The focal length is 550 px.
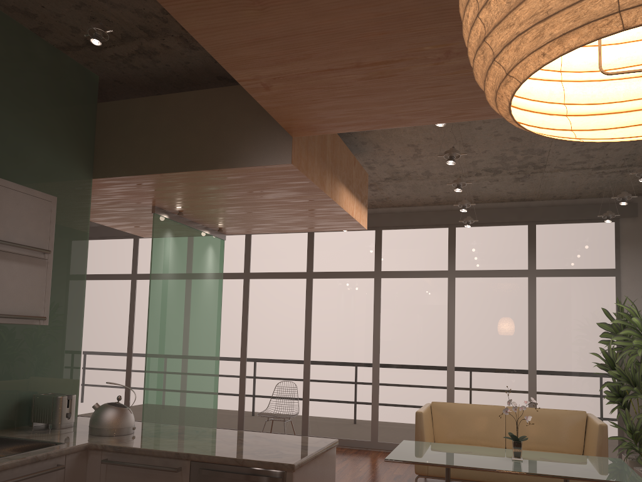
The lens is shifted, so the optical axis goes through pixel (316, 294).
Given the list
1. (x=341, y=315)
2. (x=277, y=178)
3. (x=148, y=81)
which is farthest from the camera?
(x=341, y=315)

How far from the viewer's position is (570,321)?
7.01m

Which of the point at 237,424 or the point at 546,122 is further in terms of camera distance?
the point at 237,424

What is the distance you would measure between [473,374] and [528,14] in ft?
23.5

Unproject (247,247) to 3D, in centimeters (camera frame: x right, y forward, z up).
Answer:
(-106, 851, 73)

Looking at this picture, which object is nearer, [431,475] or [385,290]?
[431,475]

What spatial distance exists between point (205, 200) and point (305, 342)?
3.87 m

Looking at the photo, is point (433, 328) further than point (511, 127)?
Yes

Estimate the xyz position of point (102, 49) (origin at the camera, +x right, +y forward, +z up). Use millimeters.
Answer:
(-1445, 3731, 1650)

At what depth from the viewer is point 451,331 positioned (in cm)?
745

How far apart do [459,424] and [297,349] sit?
2810 millimetres

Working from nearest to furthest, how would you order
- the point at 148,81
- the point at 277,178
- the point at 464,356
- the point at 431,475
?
the point at 277,178
the point at 148,81
the point at 431,475
the point at 464,356

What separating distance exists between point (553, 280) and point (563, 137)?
6.92 m

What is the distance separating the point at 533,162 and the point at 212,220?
11.0ft

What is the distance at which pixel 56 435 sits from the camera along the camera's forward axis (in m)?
3.21

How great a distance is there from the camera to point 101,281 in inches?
367

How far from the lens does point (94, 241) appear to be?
9.43m

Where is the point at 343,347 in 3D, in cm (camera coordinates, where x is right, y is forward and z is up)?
(37, 790, -75)

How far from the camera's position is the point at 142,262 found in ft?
29.8

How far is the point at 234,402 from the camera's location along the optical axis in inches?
329

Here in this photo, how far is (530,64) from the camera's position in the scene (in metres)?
0.54

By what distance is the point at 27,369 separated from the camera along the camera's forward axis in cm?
350

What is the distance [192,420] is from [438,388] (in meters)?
3.49
